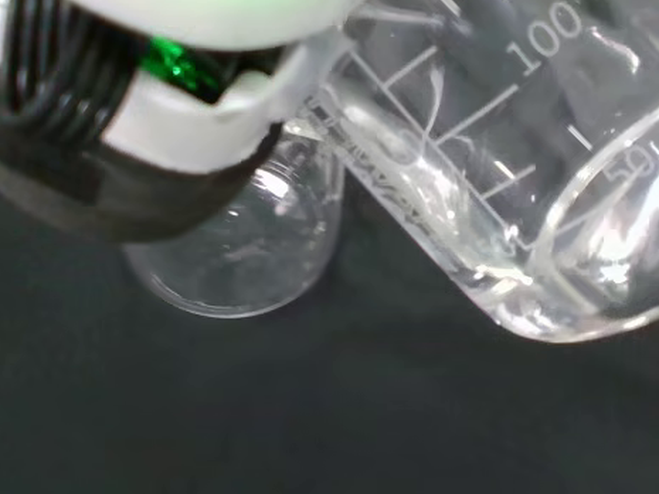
Prompt: How far back from the lens is point column 420, row 317?
Response: 9.9 in

Prompt: Camera distance of point column 145, row 330?
Response: 9.7 in

Prompt: What's the as-the-crow-flies distance from point column 420, row 317 to point column 145, row 330?
Response: 3.1 in

Prompt: dist point column 468, row 442 to point column 97, row 401?
Response: 4.0 in

Prompt: Along the viewing direction, how far away is point column 128, row 436?
Response: 9.1 in

Prompt: Point column 97, row 401 — depth?
Response: 9.3 in

Prompt: What's the distance from my viewpoint to point column 129, row 333?
Response: 9.7 in

Prompt: Find the distance between point column 295, row 443 and the camera.
Response: 9.1 in

